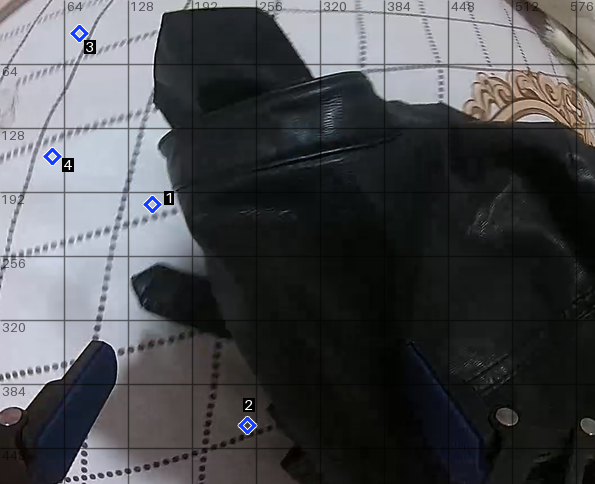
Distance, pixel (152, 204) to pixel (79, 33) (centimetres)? 11.7 centimetres
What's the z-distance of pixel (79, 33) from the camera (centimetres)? 13.6 centimetres
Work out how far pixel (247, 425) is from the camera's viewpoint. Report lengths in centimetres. 13.0 centimetres
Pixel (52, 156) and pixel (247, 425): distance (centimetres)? 15.1 centimetres
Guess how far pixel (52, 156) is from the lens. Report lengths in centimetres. 12.6 centimetres
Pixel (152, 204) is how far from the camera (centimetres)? 13.3 centimetres
